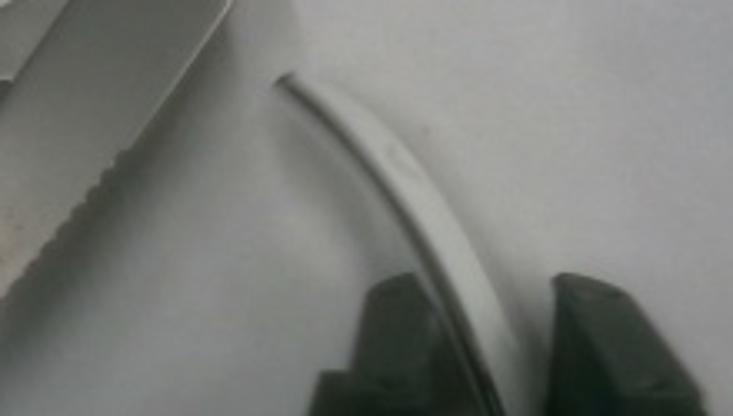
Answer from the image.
Compute the depth of the knife located at (34, 164) in camera coordinates. [cm]
Answer: The camera is 10.2 cm from the knife located at (34, 164).
Next, the distance between the knife located at (34, 164) and the white spoon located at (454, 284). [cm]
Answer: The distance is about 5.8 cm.
I'd like to know which is nearer the camera: the point at (454, 168) or the white spoon located at (454, 284).
Answer: The white spoon located at (454, 284), by the look of it.
Please verify whether the lens is less than 7.2 cm from the point at (544, 214). Reply YES or NO.
Answer: NO.
How far from the camera would you say the point at (658, 294) is, in cm?
Answer: 11.0 cm or so.
Tell me the distance from the viewpoint to the point at (168, 161). [cm]
Answer: Maybe 11.7 cm.
